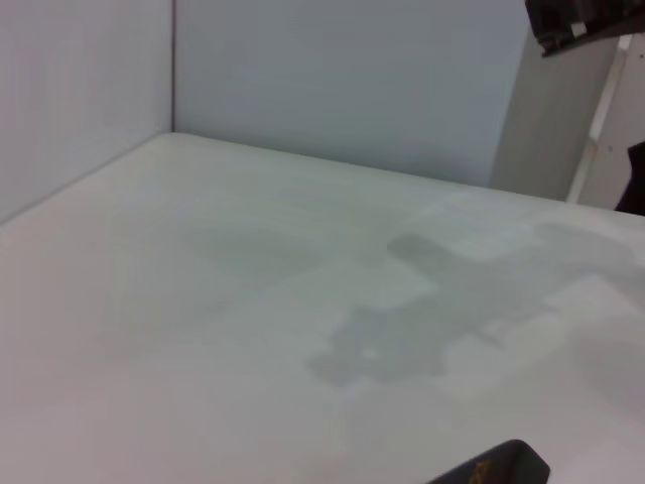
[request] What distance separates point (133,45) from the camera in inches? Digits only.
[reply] 25.4
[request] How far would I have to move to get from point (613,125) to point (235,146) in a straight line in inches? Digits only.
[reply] 52.1
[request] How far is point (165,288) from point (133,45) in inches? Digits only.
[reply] 12.5
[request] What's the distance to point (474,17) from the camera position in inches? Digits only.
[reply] 26.4
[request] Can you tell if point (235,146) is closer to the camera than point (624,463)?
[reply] no
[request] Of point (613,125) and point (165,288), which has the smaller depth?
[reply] point (165,288)
